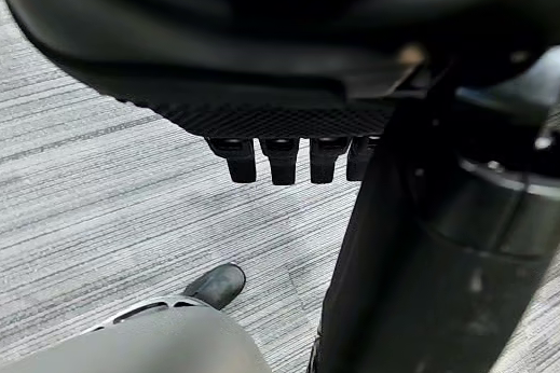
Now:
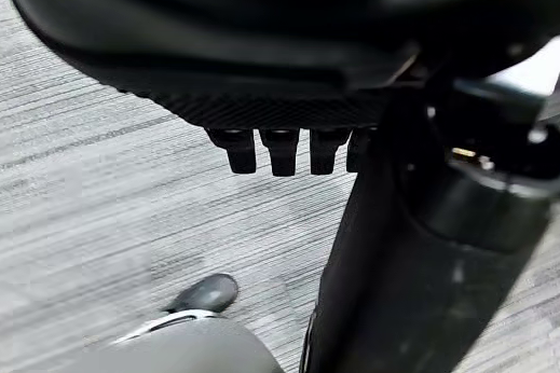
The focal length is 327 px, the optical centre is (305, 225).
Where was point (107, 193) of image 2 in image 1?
[107, 188]
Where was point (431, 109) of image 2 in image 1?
on the gripper
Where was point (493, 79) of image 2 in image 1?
moved
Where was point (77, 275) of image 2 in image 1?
[79, 274]
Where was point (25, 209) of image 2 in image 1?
[20, 207]
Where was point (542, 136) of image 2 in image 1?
on the gripper
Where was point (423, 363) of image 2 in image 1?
on the gripper
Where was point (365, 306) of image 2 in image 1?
on the gripper
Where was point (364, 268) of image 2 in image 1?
on the gripper
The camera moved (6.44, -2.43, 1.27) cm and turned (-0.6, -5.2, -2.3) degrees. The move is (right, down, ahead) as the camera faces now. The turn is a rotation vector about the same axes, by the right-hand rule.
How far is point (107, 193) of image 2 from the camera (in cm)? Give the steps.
In image 1: (107, 188)
Lens distortion: small
Corrected for the turn = (107, 188) rotated by (0.6, 5.2, 2.3) degrees = (147, 179)
Shift in x = 147 - 107 = 40 px
Pixels from centre = 147 - 305 = -158 px
Depth = (focal length · move right - pixels from centre · move ahead) / shift = (327 · 6.44 - (-158) · 1.27) / 40 = (2105.88 - (-200.66)) / 40 = 2306.54 / 40 = 57.7 cm
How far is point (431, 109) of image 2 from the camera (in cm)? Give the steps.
In image 1: it moves with the camera, so can't triangulate
Depth ≈ 5.0 cm
